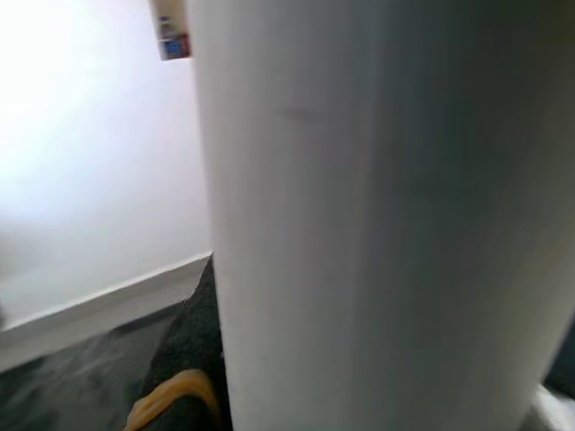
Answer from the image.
> Check which of the spot at [569, 59] and the spot at [211, 374] is farther from the camera.
(a) the spot at [211, 374]
(b) the spot at [569, 59]
a
> What's the depth of the spot at [438, 255] in this frame?
(a) 9.3 cm
(b) 4.3 cm
b
> Find the depth of the spot at [556, 275].
(a) 4.4 cm
(b) 7.0 cm
a
> Find the distance between the spot at [225, 421] and the camera.
(a) 10.3 cm
(b) 6.4 cm
(c) 16.7 cm
b
> distance from camera to the spot at [483, 121]?
(a) 3.7 cm
(b) 1.7 cm
a
> what is distance of the spot at [516, 222] to the camera
(a) 4.1 cm
(b) 1.9 cm
a
